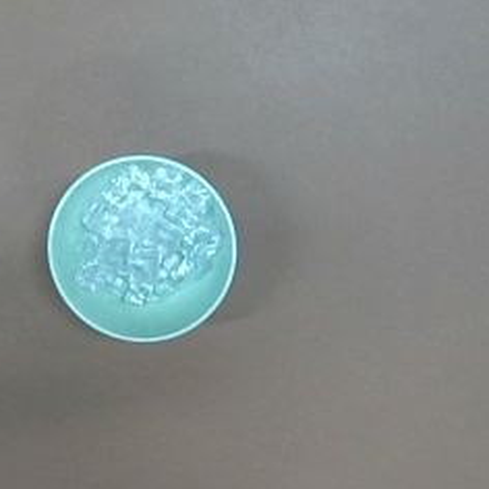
Suppose a camera move to centre the green bowl at (160, 320) is too large. Which side of centre will the green bowl at (160, 320) end up on, right or left? right
If the green bowl at (160, 320) swapped spots with whatever lies at the centre of the frame, would the centre item head left or right? left
